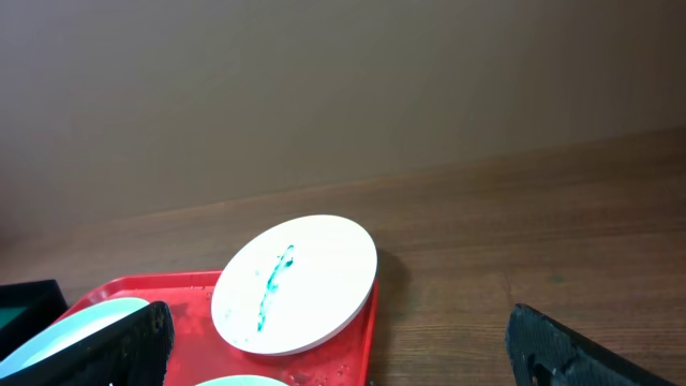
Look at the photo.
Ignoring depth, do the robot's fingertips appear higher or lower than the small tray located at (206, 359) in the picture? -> higher
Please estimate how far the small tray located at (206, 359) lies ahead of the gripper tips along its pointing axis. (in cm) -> about 16.3 cm
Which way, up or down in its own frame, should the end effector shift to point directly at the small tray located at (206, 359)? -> down
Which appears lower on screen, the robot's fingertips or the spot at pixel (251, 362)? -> the spot at pixel (251, 362)
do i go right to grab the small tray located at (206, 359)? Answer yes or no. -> no
